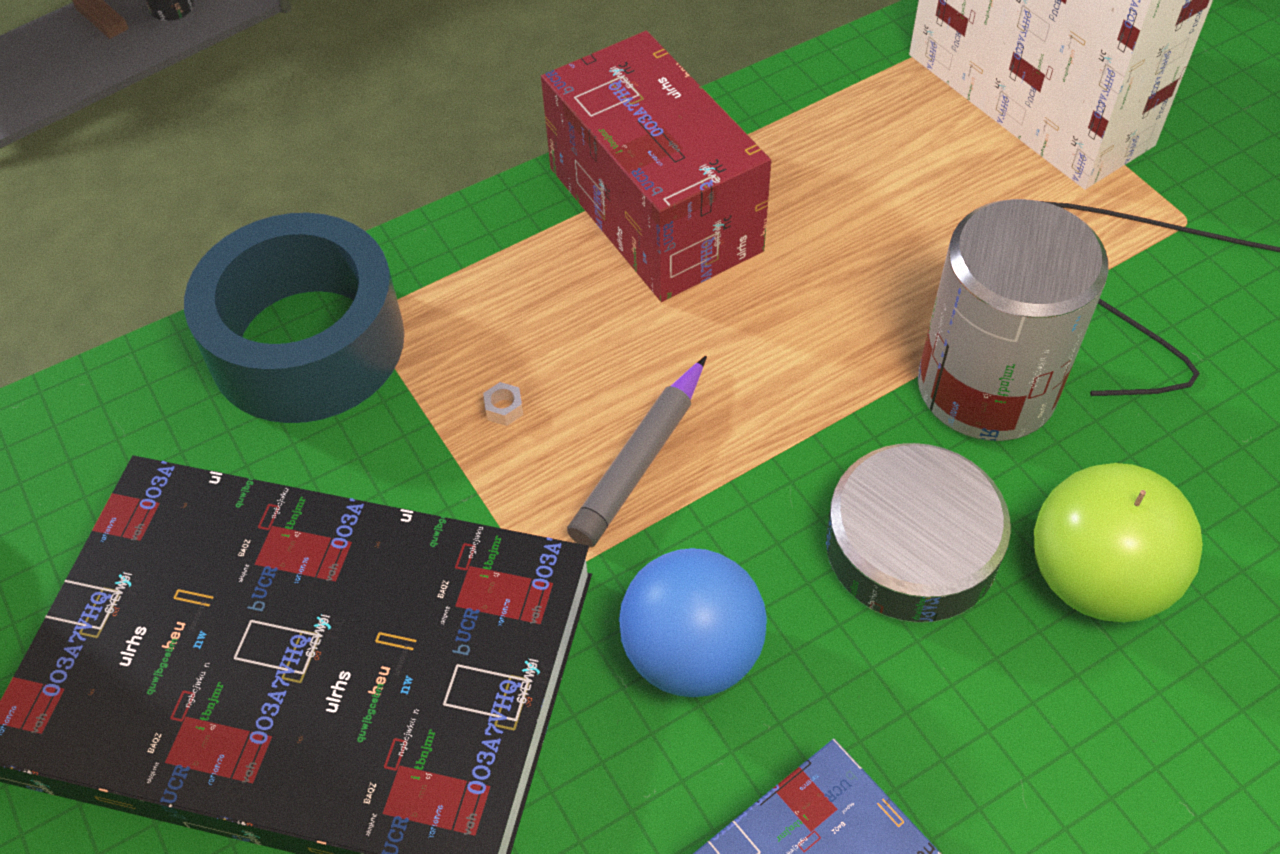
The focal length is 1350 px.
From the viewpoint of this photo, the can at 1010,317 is 622 mm away.
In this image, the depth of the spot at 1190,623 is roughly 645 mm.
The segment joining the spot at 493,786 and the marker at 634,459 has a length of 185 mm.
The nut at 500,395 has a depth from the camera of 725 mm.
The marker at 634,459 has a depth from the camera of 685 mm.
